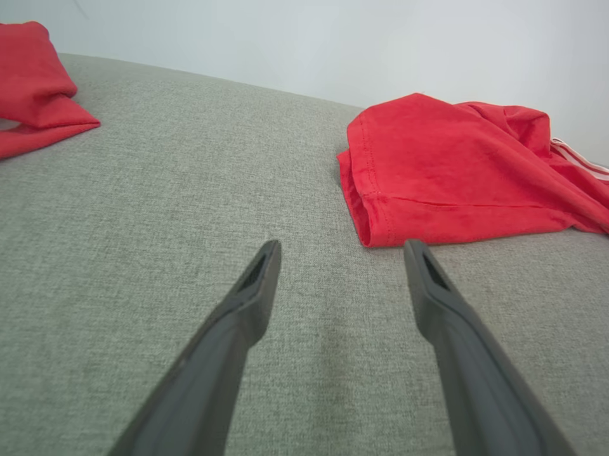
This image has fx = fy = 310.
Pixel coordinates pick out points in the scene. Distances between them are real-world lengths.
**Question:** dist the spot at pixel <299, 286> to the spot at pixel <320, 142>?
**Answer:** Somewhere around 16 centimeters.

**Question:** Find the depth of the spot at pixel <148, 201>.
**Answer:** 19 centimeters.

**Question:** what is distance of the spot at pixel <227, 275> to the camera
**Answer:** 16 centimeters.

**Question:** Do you think the spot at pixel <135, 41> or the spot at pixel <320, 142> is closer to the camera?
**Answer:** The spot at pixel <320, 142>, by the look of it.

**Question:** Please determine how far apart the spot at pixel <148, 201> and the spot at pixel <135, 41> are.
**Answer:** The distance is about 46 centimeters.

**Question:** What distance is the spot at pixel <299, 286> from the camera at?
**Answer:** Maybe 16 centimeters.

**Question:** Which one is closer to the lens, the spot at pixel <15, 257> or the spot at pixel <6, 351>, in this image?
**Answer:** I'd say the spot at pixel <6, 351>.

**Question:** Give me the direct distance from the spot at pixel <6, 351> to the spot at pixel <15, 257>.
**Answer:** ~5 centimeters

